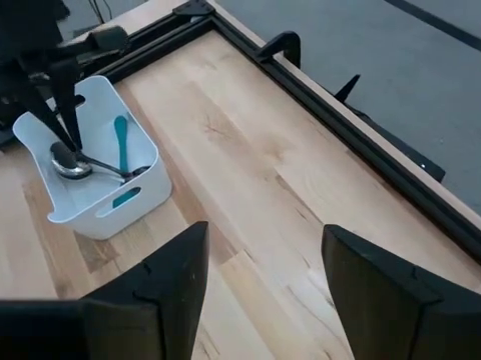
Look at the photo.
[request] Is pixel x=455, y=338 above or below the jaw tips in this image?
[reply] Pixel x=455, y=338 appears below the jaw tips in the image.
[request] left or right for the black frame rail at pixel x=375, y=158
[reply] Right for the black frame rail at pixel x=375, y=158.
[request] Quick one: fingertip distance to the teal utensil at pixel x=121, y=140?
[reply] roughly 41.2 cm
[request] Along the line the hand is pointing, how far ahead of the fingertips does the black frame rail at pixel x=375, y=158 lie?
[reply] Roughly 29.1 cm ahead of the tips.
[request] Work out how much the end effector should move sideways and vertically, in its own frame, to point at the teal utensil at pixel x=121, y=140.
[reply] Go 17.9 cm left and 5.3 cm down.
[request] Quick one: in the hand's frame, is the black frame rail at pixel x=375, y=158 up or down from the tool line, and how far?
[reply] It's 5.8 cm down in the gripper's frame.
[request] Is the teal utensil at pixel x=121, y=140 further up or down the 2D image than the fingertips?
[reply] In the 2D image, the teal utensil at pixel x=121, y=140 appears further up.
